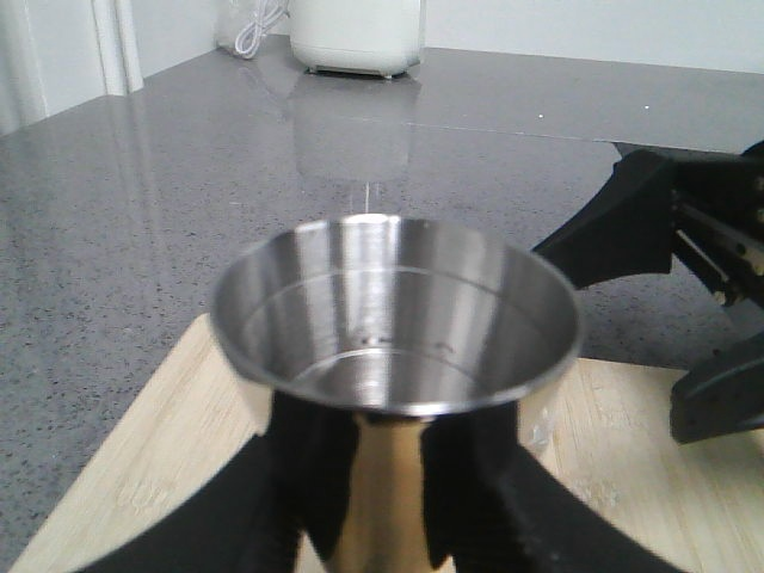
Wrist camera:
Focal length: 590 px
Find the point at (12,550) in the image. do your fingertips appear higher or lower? higher
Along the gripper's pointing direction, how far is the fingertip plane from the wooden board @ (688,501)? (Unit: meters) 0.078 meters
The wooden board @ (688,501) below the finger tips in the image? yes
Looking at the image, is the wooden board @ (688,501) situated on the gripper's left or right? right
